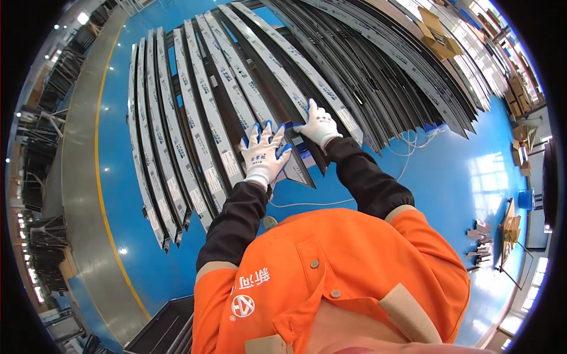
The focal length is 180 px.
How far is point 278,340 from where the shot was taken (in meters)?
0.112

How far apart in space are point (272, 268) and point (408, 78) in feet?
2.480

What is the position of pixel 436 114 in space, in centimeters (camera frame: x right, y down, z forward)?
(61.3, -27.8, 47.3)

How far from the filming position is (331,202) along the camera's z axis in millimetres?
1498

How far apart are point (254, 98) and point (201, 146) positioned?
21.3 cm

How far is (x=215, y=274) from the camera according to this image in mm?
226

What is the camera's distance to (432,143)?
1341 millimetres

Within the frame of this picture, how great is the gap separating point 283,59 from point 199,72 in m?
0.309

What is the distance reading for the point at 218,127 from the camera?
1.612ft

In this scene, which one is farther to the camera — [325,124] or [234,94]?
[234,94]

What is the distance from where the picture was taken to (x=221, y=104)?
560 millimetres

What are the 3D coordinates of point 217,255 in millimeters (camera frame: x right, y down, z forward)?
(-105, 117, 269)

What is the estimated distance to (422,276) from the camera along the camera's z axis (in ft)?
0.448

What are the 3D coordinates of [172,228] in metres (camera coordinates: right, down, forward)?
(-0.338, 0.136, 0.475)

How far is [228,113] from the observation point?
1.796 ft

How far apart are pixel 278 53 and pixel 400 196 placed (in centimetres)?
63.3

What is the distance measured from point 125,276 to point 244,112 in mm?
2466

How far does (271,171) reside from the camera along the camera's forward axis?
17.32 inches

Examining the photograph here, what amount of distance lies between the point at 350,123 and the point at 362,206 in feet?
0.872
